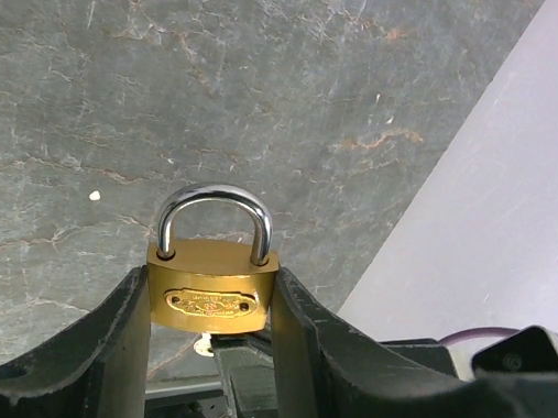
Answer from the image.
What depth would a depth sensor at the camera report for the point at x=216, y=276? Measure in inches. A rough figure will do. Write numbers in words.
Six inches.
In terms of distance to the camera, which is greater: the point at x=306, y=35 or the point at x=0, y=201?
The point at x=306, y=35.
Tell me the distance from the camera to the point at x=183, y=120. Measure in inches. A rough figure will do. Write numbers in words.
Twelve inches.
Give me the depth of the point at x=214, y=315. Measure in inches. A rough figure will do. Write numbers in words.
Six inches.
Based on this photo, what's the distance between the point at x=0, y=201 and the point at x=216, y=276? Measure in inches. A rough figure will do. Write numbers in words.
Six inches.
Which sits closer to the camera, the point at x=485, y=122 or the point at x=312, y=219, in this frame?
The point at x=312, y=219.
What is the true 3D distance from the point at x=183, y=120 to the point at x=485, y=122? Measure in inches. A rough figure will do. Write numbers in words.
Twenty inches.
